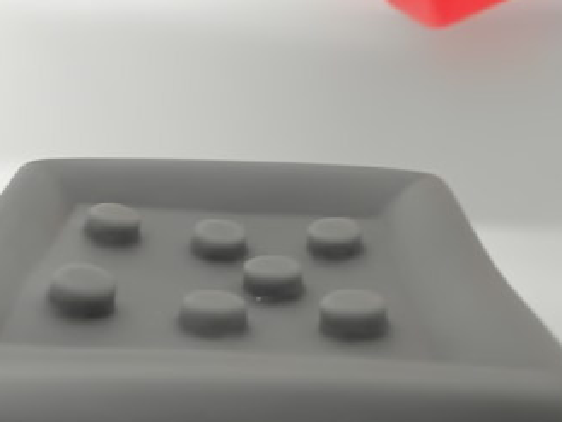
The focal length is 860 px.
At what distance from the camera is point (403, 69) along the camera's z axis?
22.9 cm

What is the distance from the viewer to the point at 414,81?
0.755 feet

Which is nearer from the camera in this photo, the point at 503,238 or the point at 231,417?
the point at 231,417

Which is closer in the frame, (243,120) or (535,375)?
(535,375)

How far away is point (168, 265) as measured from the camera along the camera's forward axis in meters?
0.088

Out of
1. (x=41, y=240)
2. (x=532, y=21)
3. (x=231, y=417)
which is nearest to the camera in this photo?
(x=231, y=417)

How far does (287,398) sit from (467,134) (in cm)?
17.7

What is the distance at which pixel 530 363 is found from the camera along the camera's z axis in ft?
0.242

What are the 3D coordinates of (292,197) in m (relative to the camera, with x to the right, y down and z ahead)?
(0.001, -0.002, 0.103)

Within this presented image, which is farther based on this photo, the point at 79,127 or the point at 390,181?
the point at 79,127

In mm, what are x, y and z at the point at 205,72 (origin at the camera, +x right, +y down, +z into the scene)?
(-20, -37, 227)

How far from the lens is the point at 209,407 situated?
0.227 feet

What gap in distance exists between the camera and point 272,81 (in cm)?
22.8

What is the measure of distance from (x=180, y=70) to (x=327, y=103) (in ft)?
0.132

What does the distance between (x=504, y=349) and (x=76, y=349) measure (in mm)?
36

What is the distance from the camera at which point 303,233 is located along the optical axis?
0.098m

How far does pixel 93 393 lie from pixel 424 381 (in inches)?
1.04

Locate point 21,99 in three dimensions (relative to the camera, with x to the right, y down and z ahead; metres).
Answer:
(-0.069, -0.030, 0.228)

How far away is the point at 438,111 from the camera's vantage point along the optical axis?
23.3 cm

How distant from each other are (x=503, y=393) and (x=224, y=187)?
4.4cm

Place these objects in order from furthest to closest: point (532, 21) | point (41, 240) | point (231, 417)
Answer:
point (532, 21)
point (41, 240)
point (231, 417)

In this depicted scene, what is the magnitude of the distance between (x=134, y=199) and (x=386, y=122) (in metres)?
0.141

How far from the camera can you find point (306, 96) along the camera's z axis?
0.230 metres
